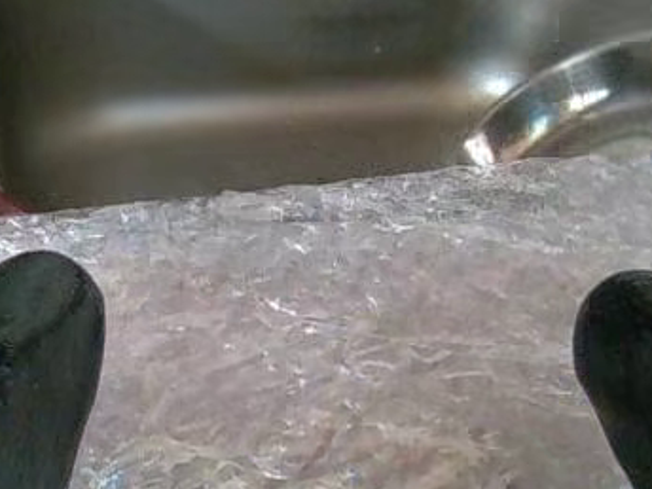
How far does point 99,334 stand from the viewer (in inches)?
3.67

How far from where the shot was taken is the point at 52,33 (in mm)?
401

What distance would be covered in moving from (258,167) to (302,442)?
1.197ft

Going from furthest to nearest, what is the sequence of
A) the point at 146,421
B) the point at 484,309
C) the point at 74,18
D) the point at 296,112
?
the point at 296,112, the point at 74,18, the point at 484,309, the point at 146,421

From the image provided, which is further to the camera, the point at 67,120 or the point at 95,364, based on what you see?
the point at 67,120

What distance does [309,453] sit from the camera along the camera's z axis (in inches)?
4.20

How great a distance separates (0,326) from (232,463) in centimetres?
4.2

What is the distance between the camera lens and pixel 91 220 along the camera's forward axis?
13.0 centimetres

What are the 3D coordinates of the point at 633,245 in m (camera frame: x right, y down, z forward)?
(0.061, 0.000, 0.155)

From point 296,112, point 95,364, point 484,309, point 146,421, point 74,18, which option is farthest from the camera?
point 296,112

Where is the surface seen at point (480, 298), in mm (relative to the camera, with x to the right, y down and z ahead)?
(27, 10, 137)

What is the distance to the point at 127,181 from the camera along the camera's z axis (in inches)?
17.00

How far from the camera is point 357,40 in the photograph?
1.649 feet

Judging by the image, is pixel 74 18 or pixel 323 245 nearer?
pixel 323 245

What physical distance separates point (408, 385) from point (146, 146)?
1.209ft

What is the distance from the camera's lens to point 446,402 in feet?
0.38

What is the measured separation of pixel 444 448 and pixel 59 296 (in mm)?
58

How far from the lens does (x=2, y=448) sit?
0.221ft

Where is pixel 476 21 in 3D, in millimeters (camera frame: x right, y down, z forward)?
(100, -150, 521)

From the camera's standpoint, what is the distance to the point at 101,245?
0.13m

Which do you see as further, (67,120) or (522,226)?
(67,120)
